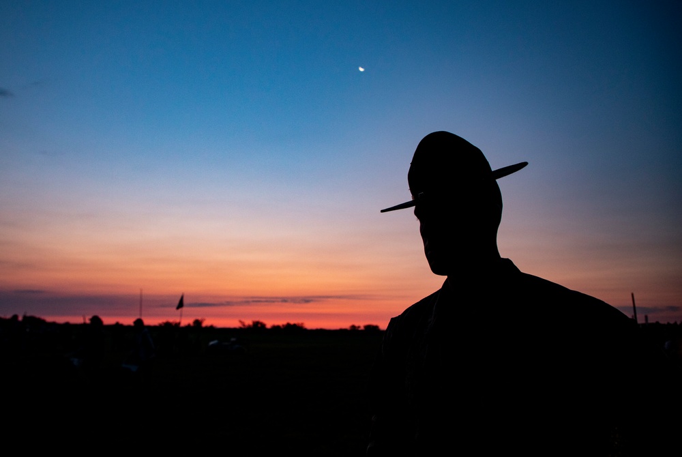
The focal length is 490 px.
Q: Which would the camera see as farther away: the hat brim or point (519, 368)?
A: Looks like the hat brim.
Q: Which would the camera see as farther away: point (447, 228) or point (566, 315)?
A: Looks like point (447, 228).
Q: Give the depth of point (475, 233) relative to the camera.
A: Estimated at 104.3 centimeters.
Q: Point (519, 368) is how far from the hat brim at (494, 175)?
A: That's roughly 43.2 centimeters.
